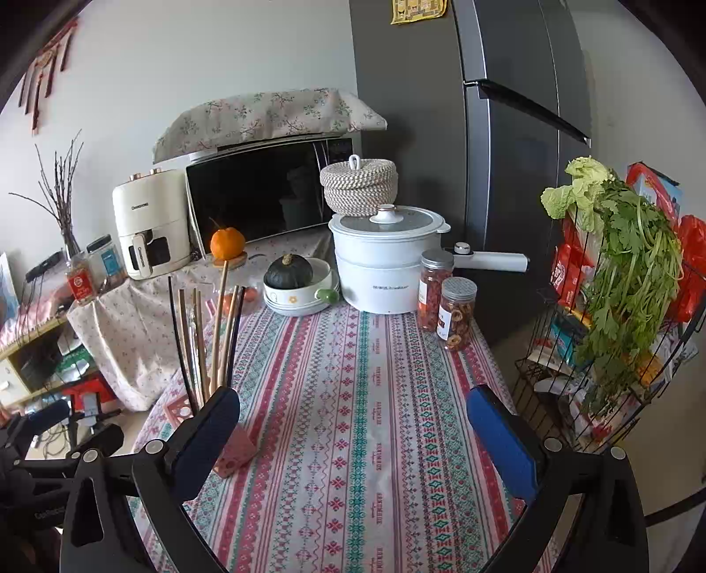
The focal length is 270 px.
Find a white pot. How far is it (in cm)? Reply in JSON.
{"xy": [378, 249], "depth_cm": 45.6}
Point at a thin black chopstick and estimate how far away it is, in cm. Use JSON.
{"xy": [189, 395], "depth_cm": 27.9}
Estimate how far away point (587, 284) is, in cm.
30.6
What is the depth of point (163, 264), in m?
0.610
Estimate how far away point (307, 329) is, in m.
0.535
